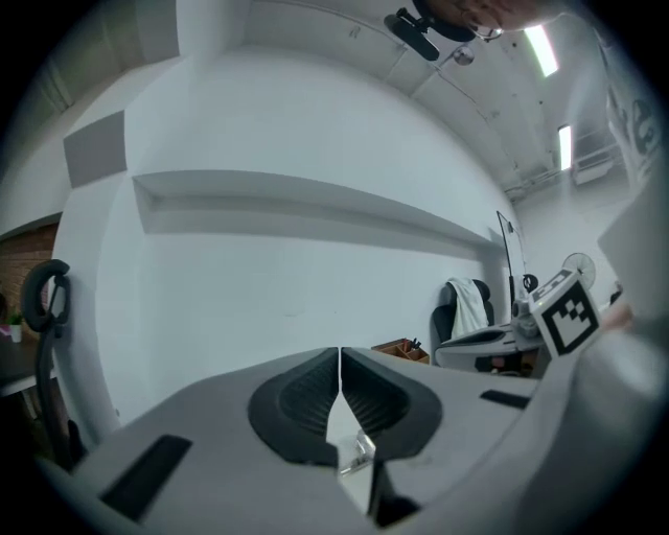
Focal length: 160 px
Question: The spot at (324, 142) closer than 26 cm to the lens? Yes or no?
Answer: No

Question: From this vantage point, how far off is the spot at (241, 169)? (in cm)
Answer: About 39.5 cm

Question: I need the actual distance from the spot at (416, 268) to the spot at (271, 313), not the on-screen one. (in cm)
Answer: About 76.8 cm

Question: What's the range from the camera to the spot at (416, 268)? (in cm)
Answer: About 83.3 cm

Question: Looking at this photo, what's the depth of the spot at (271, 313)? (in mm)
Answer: About 521 mm

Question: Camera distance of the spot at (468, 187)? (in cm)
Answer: About 104.7 cm

